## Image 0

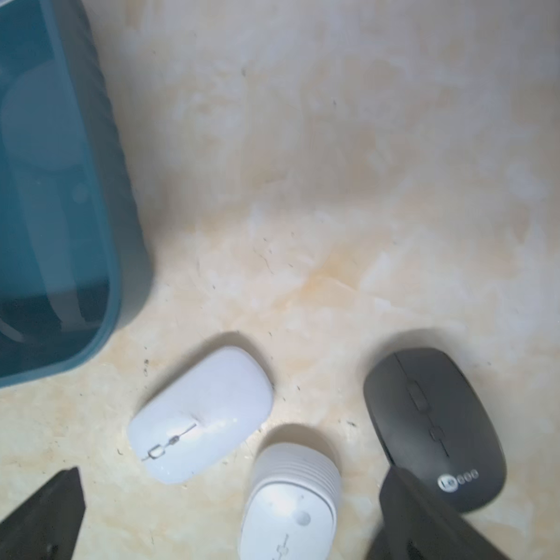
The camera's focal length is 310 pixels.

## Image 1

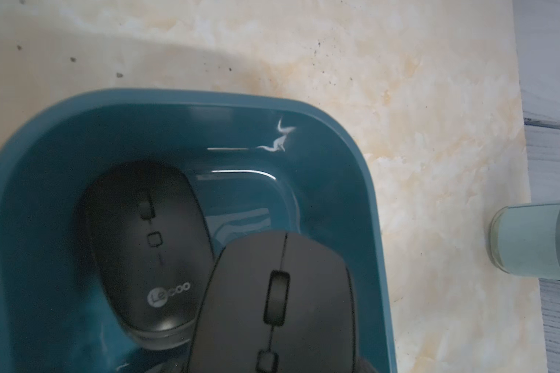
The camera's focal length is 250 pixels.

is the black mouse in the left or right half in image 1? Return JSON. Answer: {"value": "left"}
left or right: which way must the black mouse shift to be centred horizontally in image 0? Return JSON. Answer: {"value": "left"}
